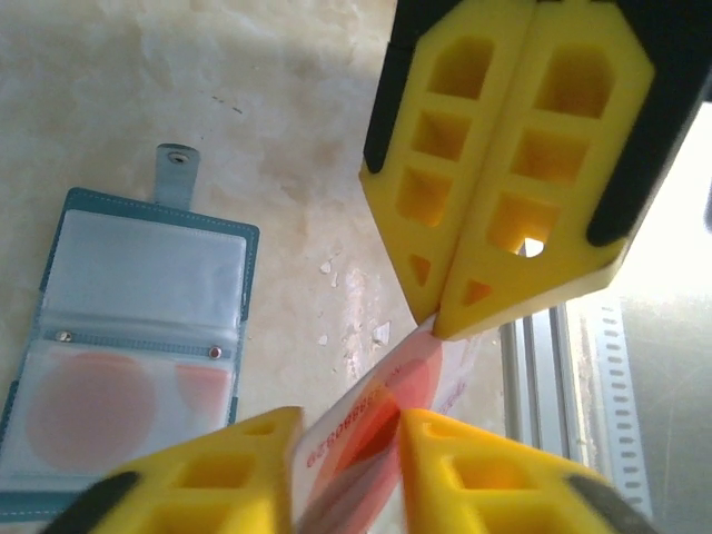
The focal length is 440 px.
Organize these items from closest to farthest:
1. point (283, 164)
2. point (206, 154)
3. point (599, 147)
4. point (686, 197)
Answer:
1. point (599, 147)
2. point (206, 154)
3. point (283, 164)
4. point (686, 197)

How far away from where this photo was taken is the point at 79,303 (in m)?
0.215

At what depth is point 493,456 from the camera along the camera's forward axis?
0.071m

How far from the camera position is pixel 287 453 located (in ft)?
0.236

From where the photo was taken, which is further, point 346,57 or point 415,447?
point 346,57

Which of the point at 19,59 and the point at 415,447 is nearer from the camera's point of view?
the point at 415,447

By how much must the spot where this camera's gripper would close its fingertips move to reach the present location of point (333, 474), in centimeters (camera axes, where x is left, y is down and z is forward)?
(0.3, 0.1, -1.9)

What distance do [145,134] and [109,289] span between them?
3.94 inches

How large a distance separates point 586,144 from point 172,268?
217 mm

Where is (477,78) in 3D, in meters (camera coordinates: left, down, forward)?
(-0.025, -0.038, 0.086)

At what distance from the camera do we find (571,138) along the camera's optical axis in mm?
69

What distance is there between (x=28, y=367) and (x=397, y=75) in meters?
0.212

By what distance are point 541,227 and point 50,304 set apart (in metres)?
0.223

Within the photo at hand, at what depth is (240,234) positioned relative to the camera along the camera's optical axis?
0.261 metres

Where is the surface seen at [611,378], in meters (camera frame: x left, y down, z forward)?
(-0.223, 0.092, 0.367)

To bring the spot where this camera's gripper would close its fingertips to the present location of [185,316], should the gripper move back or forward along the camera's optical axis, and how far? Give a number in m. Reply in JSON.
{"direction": "forward", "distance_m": 0.141}

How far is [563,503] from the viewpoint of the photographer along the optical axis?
0.057 m

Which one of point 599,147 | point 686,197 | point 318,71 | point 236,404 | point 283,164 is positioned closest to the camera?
point 599,147

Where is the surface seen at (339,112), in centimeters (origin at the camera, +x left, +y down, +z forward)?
(0.7, -11.8, 32.6)

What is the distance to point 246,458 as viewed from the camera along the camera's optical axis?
0.230 ft

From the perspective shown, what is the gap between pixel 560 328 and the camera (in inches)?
14.14

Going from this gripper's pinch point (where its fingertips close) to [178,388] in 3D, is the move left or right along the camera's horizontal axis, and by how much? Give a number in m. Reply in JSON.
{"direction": "left", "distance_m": 0.088}

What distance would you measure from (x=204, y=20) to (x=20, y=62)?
0.382ft

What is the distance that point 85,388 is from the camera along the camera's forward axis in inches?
8.09

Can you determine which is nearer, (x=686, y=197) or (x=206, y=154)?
(x=206, y=154)

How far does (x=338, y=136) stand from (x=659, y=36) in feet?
0.894

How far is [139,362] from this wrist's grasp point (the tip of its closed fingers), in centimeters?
16.4
